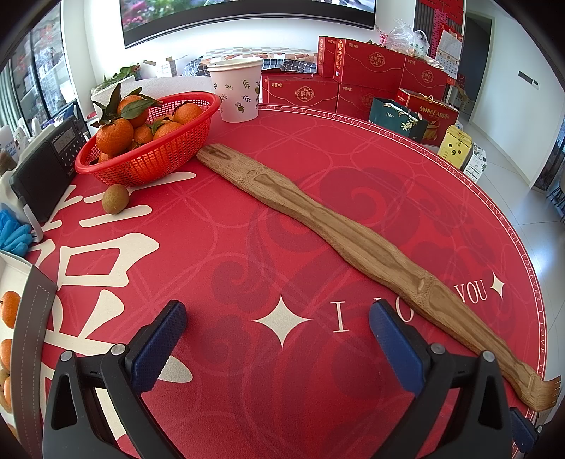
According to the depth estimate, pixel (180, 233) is 14.7 centimetres from the camera.
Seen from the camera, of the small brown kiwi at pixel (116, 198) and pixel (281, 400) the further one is the small brown kiwi at pixel (116, 198).
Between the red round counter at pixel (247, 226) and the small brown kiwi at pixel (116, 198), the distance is 12.2 centimetres.
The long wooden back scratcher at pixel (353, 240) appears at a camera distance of 13.2 centimetres.
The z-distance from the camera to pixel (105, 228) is 15.1 centimetres.
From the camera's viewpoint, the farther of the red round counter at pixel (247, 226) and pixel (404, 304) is the red round counter at pixel (247, 226).
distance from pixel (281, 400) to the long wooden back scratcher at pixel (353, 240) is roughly 10.2 centimetres
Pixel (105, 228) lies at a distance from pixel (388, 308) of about 22.2 centimetres.
